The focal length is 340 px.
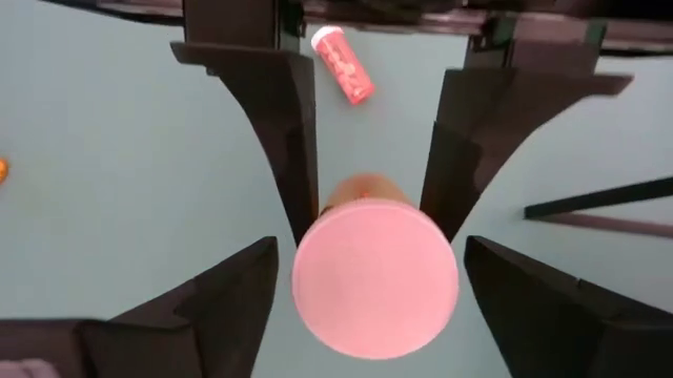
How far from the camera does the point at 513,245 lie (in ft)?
0.918

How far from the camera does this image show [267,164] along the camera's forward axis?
0.865ft

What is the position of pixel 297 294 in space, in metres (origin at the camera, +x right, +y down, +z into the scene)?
(-0.011, 0.027, 0.089)

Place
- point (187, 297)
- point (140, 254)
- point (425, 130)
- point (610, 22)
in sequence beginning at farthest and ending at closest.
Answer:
point (425, 130) → point (140, 254) → point (610, 22) → point (187, 297)

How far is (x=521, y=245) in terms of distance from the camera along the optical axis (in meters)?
0.281

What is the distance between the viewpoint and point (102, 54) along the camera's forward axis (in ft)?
0.856

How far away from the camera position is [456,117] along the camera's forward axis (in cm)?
10.6

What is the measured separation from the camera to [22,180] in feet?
0.780

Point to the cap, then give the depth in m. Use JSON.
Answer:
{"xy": [375, 282], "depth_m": 0.087}

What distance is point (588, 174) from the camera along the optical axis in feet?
0.989

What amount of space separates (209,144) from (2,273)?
160 mm

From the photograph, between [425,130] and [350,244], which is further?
[425,130]

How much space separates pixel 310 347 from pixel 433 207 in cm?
17.9

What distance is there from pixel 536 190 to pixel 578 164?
0.051 meters

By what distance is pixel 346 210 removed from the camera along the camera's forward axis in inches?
3.31

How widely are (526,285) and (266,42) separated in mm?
81

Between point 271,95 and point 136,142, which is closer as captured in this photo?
point 271,95

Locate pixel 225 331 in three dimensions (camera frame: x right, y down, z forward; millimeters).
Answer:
(-23, 29, 69)
